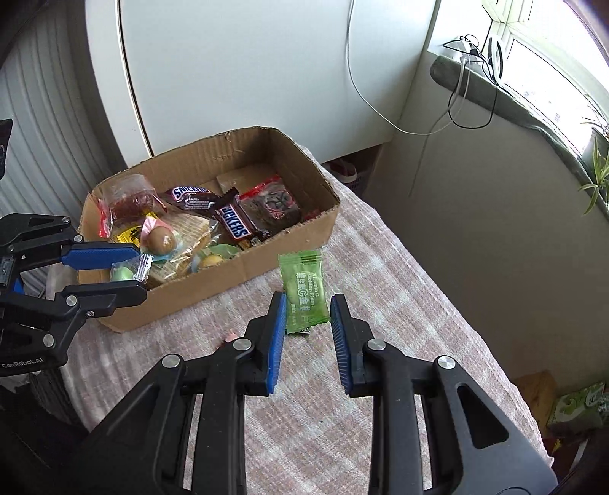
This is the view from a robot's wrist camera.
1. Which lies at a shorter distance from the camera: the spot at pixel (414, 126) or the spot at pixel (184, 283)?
Pretty sure it's the spot at pixel (184, 283).
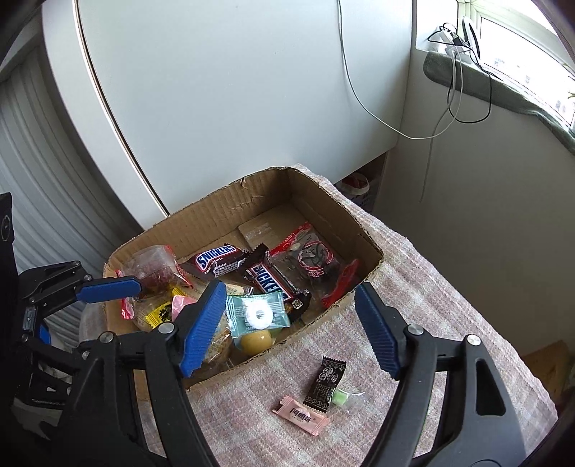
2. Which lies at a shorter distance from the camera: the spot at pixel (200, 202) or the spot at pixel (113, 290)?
Pretty sure it's the spot at pixel (113, 290).
